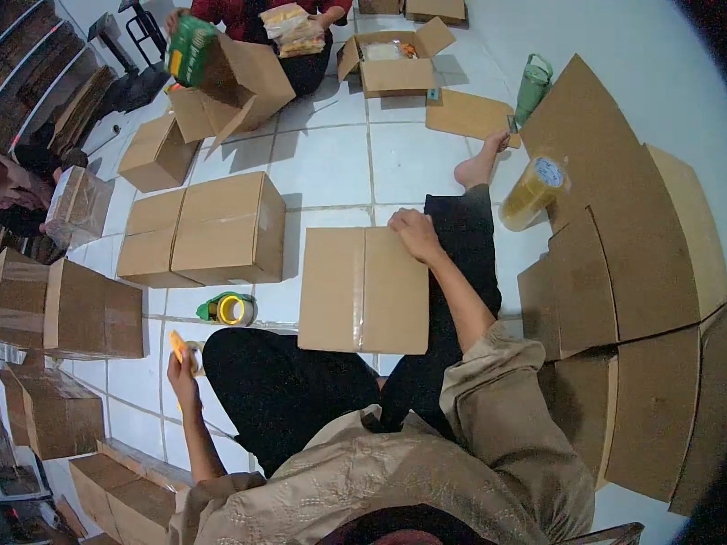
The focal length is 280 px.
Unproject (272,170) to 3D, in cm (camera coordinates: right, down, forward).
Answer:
(-27.2, -31.4, 78.2)

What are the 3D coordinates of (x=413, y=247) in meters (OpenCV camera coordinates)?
(0.079, -0.040, 0.437)

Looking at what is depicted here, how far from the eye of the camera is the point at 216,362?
47.2 centimetres

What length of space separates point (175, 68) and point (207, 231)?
0.531 m

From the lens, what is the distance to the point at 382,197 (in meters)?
0.734

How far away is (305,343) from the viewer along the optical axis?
473 millimetres

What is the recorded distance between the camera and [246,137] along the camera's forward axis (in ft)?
2.652

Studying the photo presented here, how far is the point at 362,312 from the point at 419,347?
11.6cm

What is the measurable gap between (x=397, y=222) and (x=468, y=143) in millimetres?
516

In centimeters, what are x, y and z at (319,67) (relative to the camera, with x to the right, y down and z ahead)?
(-15.0, -77.6, 84.5)

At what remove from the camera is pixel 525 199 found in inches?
21.62

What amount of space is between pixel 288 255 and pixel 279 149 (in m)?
0.368

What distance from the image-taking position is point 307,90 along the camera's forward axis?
86.7 centimetres

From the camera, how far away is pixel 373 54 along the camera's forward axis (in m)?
0.762

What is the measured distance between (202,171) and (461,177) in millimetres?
815

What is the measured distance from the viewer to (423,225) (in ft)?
1.511

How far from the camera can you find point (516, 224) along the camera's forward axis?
0.653 metres

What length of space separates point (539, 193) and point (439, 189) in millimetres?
288
